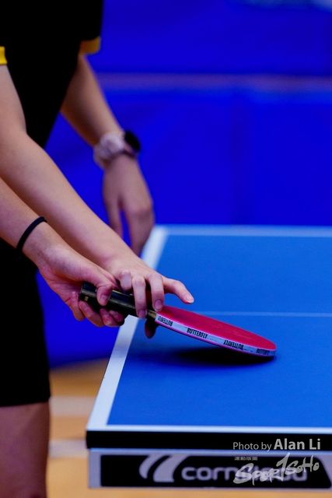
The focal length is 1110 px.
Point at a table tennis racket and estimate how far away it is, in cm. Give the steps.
Location: (187, 323)
Endpoints: (80, 292), (274, 351)
Size in pixels = √((274 − 80)² + (351 − 292)²) = 203 px
Real size ≈ 16.5 cm
Depth = focal length × real size ÷ size in pixels = 1110 × 16.5 ÷ 203 = 90.2 cm
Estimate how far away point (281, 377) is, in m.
0.90
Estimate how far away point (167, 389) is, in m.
0.87
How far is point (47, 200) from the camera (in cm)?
99.2
